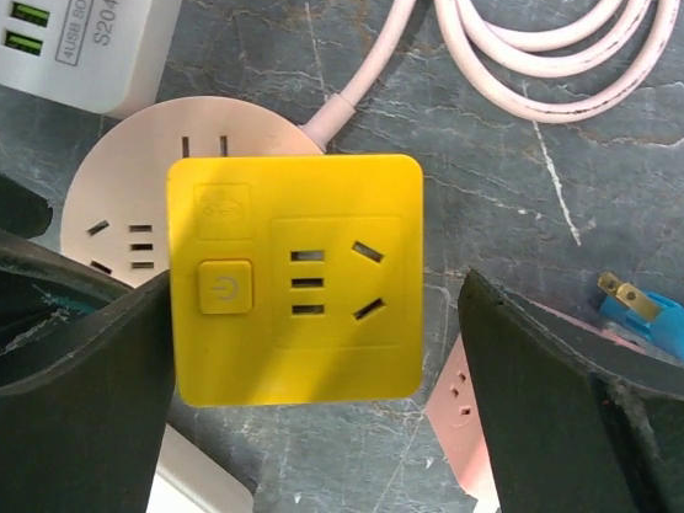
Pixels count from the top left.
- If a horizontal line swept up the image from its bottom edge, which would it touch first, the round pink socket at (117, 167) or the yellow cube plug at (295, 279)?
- The yellow cube plug
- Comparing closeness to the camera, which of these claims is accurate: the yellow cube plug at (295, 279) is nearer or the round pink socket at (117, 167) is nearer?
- The yellow cube plug is nearer
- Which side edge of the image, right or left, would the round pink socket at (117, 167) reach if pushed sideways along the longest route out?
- Right
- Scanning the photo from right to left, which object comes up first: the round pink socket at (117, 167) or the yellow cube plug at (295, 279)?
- The yellow cube plug
